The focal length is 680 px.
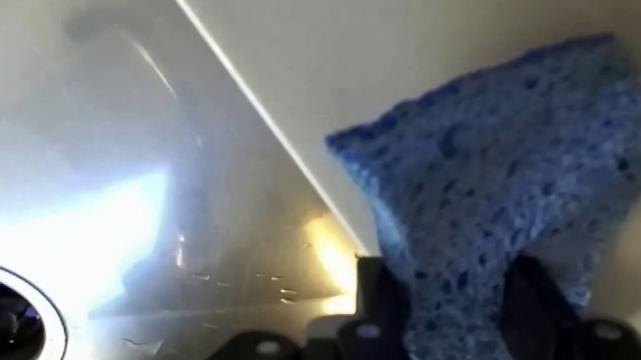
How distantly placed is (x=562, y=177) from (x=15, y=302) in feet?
1.188

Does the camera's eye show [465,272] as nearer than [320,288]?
Yes

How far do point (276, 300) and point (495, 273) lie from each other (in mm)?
262

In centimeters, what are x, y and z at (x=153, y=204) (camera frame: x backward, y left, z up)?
(-36.7, 9.0, -1.4)

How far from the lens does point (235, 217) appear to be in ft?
1.230

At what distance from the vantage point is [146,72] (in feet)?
1.069

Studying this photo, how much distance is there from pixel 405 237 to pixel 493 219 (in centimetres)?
2.2

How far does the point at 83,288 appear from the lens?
0.396 metres

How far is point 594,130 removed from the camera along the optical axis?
158mm

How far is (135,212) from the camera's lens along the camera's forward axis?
369 millimetres

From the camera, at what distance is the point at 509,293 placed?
0.160 m

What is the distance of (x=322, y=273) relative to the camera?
1.313 feet

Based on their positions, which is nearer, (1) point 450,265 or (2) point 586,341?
(2) point 586,341

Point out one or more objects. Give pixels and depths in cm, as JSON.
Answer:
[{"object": "blue sponge", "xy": [512, 162], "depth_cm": 15.6}]

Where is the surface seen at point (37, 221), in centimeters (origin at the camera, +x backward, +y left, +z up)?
(-36.7, 15.4, -2.3)

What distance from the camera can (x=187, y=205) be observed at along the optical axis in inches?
14.53

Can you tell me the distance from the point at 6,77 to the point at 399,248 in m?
0.243
